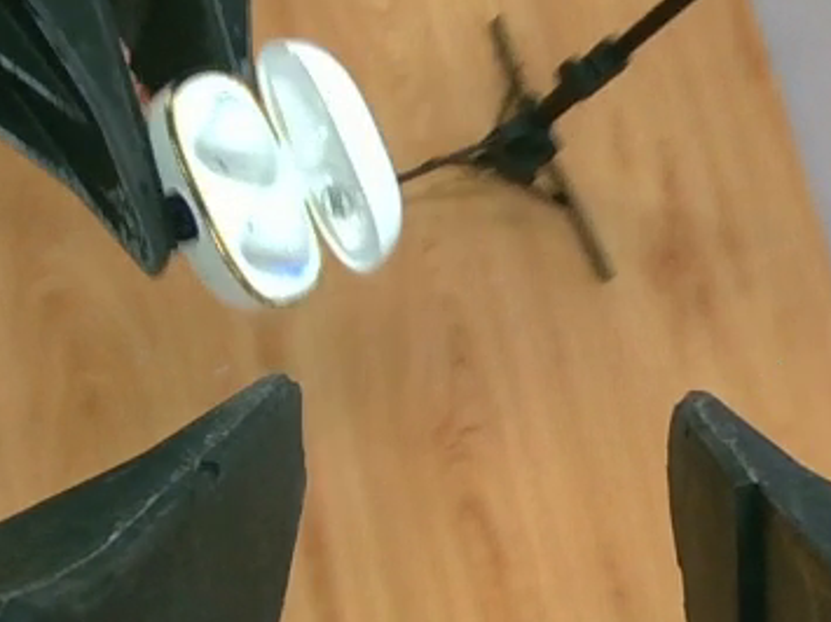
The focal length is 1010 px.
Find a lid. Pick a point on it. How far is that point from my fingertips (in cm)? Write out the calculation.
Where the fingertips would meet: pixel (483, 406), depth ≈ 14.9 cm
Lid: pixel (310, 92), depth ≈ 21.5 cm
Forward = object depth - fingertip depth = 21.5 - 14.9 = 6.6 cm
Right of the fingertips ≈ -4.0 cm
Down from the fingertips ≈ -5.9 cm
Total distance = sqrt(forward^2 + right^2 + down^2) = sqrt(6.6^2 + (-4.0)^2 + (-5.9)^2) = 9.7 cm
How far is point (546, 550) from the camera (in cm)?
58.2
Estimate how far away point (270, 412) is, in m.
0.13
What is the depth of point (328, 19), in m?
0.61
